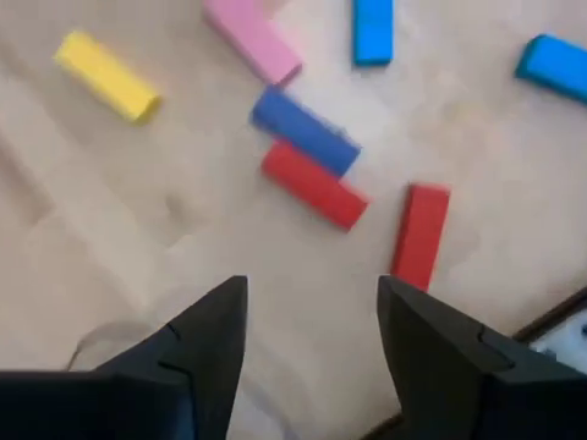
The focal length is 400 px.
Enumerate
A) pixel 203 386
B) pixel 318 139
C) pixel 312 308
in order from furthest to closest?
pixel 312 308 → pixel 318 139 → pixel 203 386

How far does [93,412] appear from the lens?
0.036m

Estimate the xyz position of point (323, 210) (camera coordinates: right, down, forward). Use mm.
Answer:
(20, -6, 271)

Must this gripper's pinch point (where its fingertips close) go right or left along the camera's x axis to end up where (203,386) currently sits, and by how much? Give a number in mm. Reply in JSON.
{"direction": "left", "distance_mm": 20}

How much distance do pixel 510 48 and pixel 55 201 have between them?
340 mm

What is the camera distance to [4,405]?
35mm

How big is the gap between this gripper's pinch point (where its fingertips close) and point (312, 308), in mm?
188

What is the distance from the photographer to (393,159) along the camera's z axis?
28.1 cm

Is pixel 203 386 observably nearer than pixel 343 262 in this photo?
Yes

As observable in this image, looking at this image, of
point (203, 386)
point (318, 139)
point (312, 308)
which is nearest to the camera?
point (203, 386)

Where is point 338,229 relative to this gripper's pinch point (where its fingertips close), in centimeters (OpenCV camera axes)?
(2.6, -1.3, 17.6)

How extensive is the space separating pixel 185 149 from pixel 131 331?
145mm

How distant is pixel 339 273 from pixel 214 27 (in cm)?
19.5

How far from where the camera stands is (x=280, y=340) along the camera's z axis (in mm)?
294

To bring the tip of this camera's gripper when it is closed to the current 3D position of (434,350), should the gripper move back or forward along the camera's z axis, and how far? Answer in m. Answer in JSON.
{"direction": "back", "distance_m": 0.034}

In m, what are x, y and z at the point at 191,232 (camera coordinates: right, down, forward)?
(-0.075, 0.010, 0.289)

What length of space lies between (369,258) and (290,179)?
0.266 feet

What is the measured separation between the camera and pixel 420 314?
0.081 m

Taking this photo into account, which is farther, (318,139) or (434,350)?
(318,139)

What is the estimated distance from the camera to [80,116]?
0.283 metres

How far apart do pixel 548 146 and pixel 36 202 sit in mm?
370

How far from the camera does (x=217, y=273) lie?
0.291 metres

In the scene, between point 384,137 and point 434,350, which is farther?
point 384,137

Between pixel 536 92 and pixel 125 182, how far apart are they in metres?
0.293

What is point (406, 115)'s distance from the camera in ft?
0.911

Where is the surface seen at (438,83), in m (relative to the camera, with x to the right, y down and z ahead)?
(0.098, -0.093, 0.275)

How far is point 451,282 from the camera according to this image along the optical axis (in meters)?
0.287
